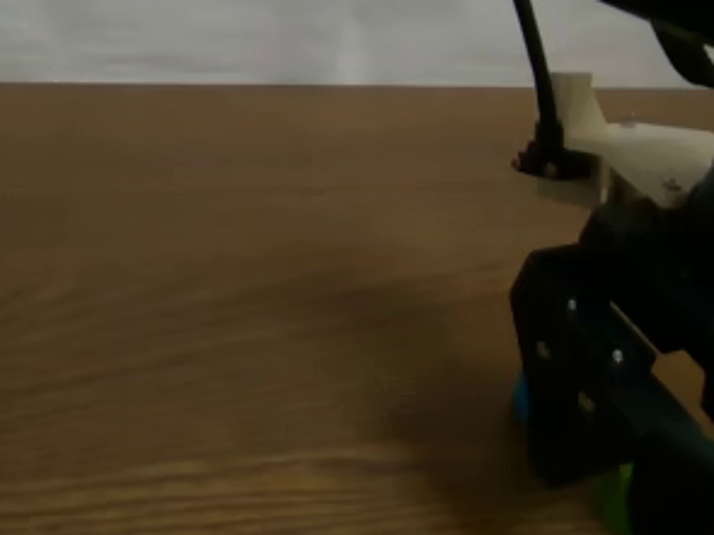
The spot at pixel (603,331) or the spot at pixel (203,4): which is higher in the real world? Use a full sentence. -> Of the spot at pixel (603,331) and the spot at pixel (203,4), the spot at pixel (603,331) is higher.
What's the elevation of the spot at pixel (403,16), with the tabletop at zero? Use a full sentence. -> Measured up from the tabletop, the spot at pixel (403,16) is at 6.5 centimetres.
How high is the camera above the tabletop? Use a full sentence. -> The camera is 25.5 centimetres above the tabletop.
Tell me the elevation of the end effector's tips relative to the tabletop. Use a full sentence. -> The fingertips are 17.7 centimetres off the tabletop.
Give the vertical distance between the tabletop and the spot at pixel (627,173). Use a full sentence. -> Measured up from the tabletop, the spot at pixel (627,173) is at 13.7 centimetres.
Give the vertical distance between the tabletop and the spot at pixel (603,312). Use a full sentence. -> Relative to the tabletop, the height of the spot at pixel (603,312) is 10.9 centimetres.
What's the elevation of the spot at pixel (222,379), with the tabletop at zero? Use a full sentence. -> Relative to the tabletop, the height of the spot at pixel (222,379) is 0.0 centimetres.
